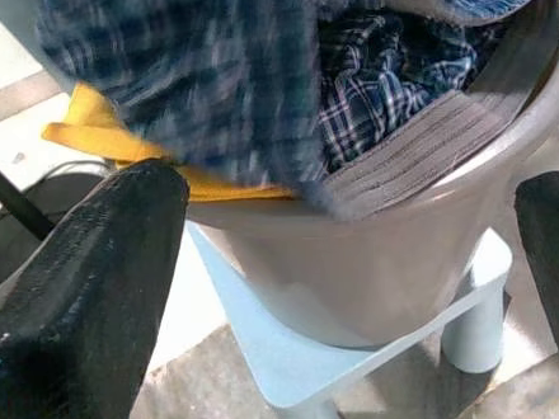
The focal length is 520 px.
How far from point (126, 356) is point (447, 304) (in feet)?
1.346

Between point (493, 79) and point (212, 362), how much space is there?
2.313ft

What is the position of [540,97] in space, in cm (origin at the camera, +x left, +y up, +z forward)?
(-11.9, 5.1, 22.4)

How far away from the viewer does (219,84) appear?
163 mm

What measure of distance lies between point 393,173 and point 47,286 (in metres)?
0.165

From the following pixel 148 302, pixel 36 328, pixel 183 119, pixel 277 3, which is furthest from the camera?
pixel 183 119

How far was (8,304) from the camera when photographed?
0.216 feet

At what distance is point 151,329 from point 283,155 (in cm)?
10.6

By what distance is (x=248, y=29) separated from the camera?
0.485 ft

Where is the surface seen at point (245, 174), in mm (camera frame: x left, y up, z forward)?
(12, 13, 193)

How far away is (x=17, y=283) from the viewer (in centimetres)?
6.9

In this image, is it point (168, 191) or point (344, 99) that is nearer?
point (168, 191)

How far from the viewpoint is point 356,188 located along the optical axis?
8.23 inches

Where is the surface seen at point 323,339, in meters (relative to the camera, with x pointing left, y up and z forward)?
(-0.040, -0.115, 0.464)

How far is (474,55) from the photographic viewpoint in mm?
249

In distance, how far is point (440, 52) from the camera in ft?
0.817

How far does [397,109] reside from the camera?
0.728 feet

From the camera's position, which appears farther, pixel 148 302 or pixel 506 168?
pixel 506 168

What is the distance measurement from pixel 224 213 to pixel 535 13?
7.61 inches

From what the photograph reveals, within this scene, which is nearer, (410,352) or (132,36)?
(132,36)

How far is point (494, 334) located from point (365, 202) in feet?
1.649

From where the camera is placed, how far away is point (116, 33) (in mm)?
162

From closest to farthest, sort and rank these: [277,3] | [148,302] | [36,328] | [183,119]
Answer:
[36,328] < [148,302] < [277,3] < [183,119]
